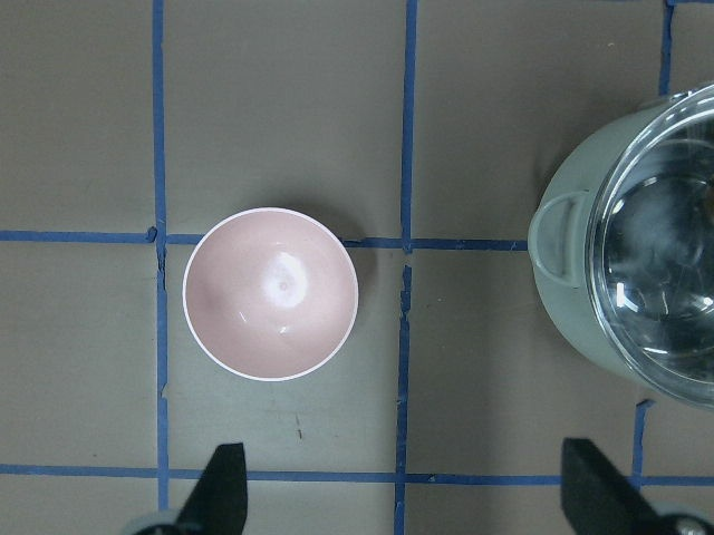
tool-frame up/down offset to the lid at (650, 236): 55 mm up
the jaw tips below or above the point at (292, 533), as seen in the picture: above
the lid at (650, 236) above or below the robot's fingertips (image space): above
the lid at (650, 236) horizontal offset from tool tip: 240 mm to the right
